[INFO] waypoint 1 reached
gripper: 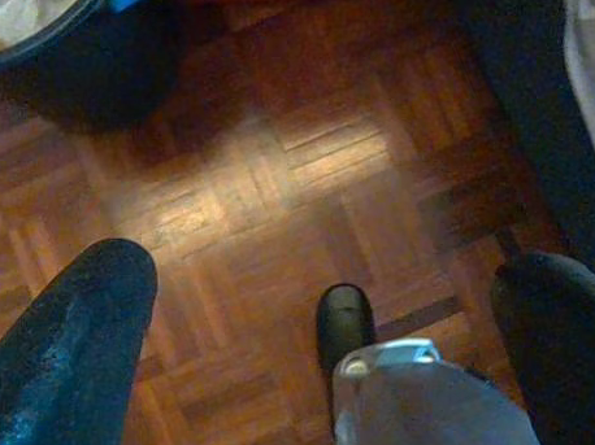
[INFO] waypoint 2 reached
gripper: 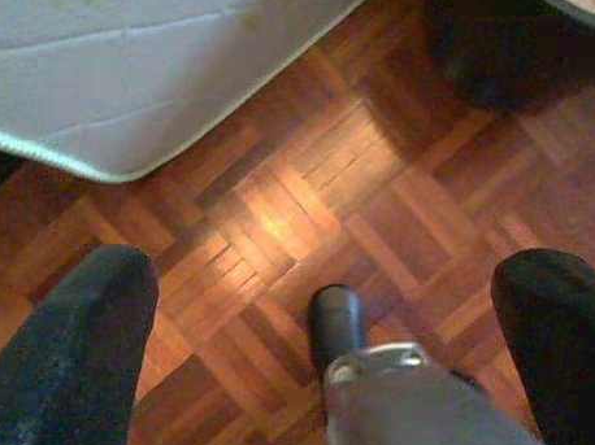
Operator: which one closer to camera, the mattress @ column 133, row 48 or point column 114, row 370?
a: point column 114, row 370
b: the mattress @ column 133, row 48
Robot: a
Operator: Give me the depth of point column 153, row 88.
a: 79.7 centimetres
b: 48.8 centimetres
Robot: b
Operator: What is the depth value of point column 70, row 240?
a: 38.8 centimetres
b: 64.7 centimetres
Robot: b
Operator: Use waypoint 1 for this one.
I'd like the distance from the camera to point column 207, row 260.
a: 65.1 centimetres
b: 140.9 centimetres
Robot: a
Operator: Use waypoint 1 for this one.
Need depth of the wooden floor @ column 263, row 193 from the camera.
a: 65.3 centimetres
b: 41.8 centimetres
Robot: a
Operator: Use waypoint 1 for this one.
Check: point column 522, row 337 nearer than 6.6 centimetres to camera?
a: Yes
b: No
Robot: b
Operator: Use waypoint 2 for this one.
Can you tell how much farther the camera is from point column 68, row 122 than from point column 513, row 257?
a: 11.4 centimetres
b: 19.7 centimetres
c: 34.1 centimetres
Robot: c
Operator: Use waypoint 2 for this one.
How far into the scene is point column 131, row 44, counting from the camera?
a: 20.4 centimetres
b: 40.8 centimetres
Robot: b
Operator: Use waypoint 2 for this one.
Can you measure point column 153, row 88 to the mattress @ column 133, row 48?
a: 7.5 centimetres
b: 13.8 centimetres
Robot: a
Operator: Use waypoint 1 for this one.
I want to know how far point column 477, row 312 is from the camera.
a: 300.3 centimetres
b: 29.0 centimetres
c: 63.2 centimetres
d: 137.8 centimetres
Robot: c
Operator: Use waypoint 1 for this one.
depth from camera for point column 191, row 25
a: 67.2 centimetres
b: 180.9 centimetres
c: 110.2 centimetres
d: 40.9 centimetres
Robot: a
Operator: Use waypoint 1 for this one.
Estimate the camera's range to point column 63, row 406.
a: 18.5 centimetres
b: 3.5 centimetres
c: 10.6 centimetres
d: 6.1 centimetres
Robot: d
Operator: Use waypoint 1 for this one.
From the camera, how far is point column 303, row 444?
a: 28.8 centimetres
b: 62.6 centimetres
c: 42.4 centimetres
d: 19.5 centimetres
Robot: b
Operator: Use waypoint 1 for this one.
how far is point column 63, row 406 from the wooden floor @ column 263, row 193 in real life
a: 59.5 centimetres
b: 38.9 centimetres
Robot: a
